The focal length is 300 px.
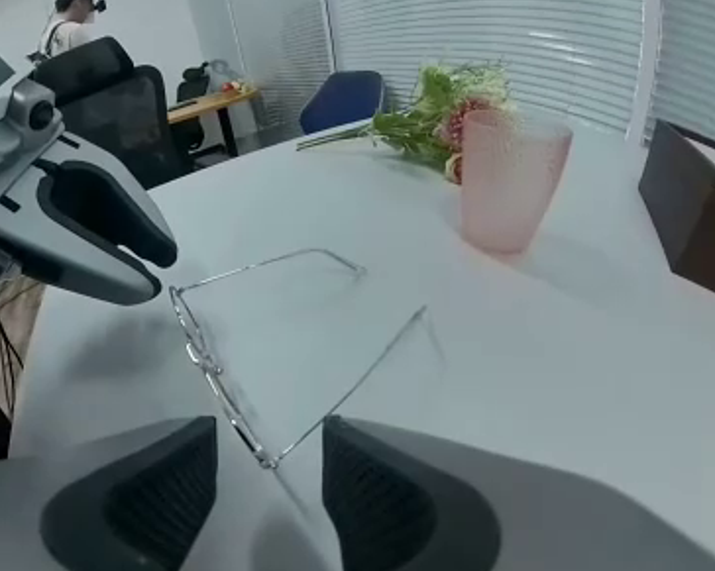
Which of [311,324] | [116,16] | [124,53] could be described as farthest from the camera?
[116,16]

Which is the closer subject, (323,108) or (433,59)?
(433,59)

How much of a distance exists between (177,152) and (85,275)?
3.463 ft

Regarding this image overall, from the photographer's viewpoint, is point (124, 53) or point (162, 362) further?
point (124, 53)

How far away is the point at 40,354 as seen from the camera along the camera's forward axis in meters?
0.151

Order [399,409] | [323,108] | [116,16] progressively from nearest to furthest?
[399,409]
[323,108]
[116,16]

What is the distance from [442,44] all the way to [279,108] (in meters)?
1.224

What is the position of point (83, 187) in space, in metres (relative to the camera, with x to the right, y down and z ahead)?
(-0.167, -0.064, 0.129)

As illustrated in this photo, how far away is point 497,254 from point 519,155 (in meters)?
0.083

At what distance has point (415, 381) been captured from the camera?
164 mm

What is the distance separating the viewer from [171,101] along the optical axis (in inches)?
89.43

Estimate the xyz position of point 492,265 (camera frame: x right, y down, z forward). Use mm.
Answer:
(105, -15, 236)

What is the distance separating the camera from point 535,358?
0.173m

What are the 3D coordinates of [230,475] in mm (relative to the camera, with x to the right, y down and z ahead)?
(-55, 94, 120)

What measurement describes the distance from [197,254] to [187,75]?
3.063 m

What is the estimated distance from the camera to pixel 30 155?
3.54 inches

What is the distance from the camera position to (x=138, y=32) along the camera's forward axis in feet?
5.764

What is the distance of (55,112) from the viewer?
0.330ft

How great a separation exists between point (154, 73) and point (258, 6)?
40.10 inches

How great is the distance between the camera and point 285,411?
0.149 metres

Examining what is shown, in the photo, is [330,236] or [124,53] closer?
[330,236]

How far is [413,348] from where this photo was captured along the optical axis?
7.12 inches

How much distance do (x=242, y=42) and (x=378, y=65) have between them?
52.76 inches
